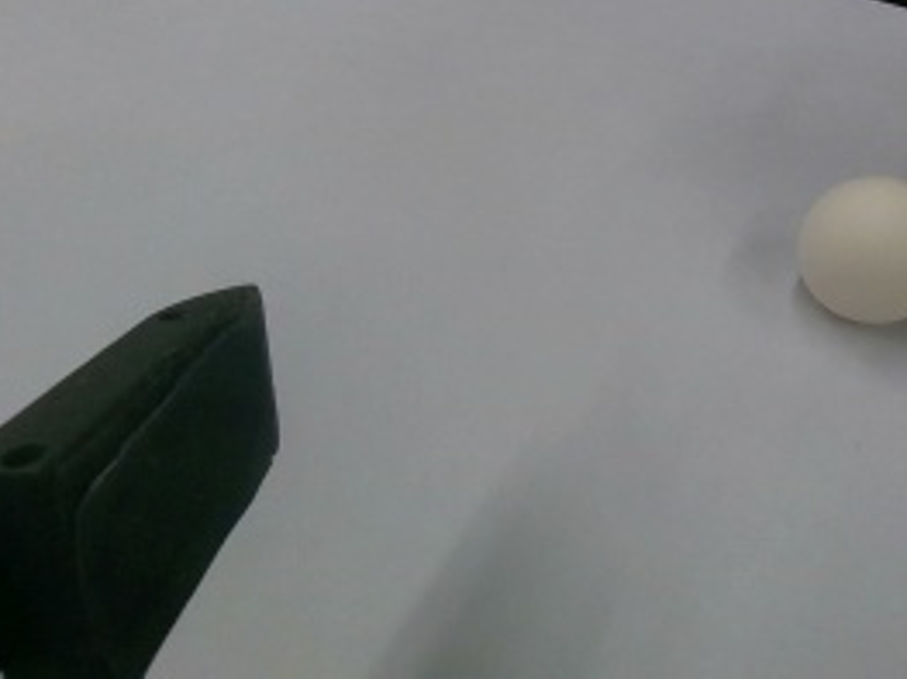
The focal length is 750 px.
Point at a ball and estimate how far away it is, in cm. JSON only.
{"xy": [874, 253], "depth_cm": 19.1}
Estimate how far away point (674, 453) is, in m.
0.18
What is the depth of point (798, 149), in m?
0.28
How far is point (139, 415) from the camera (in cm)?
6.4
